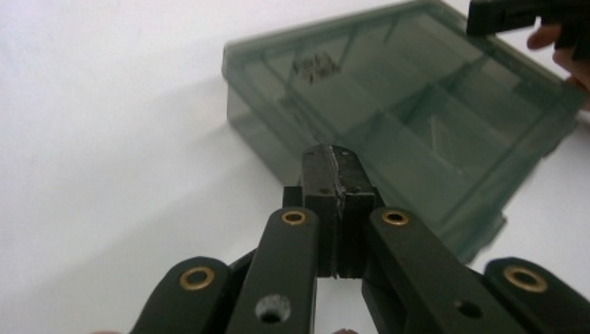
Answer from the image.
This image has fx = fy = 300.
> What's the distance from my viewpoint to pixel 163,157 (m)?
~0.156 m
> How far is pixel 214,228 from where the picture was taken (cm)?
~14.0 cm
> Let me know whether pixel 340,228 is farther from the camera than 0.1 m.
no
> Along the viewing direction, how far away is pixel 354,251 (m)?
~0.086 m
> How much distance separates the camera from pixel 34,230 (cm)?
~12.3 cm
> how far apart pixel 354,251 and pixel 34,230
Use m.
~0.130 m
